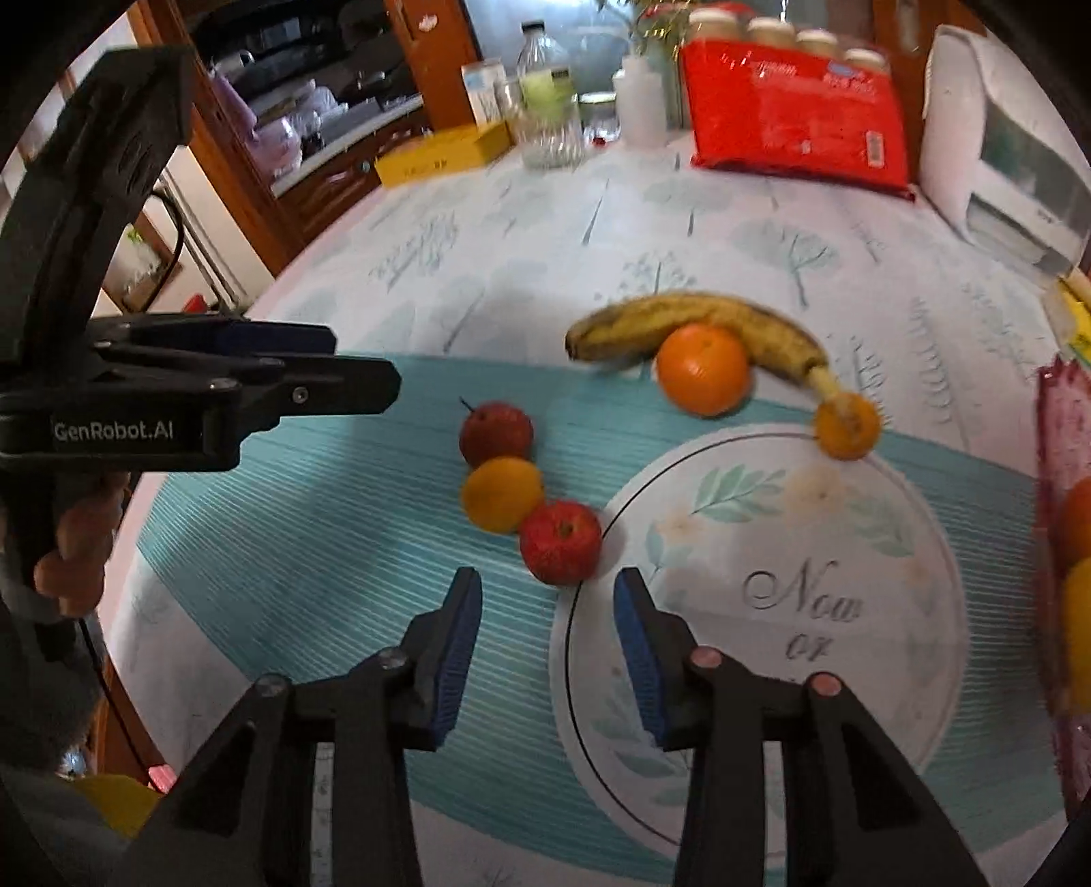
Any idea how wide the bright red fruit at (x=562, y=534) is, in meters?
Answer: 0.03 m.
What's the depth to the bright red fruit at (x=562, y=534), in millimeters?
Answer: 150 mm.
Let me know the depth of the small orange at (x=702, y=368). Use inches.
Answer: 7 in.
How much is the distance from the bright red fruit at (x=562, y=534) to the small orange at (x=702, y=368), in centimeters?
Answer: 10 cm.
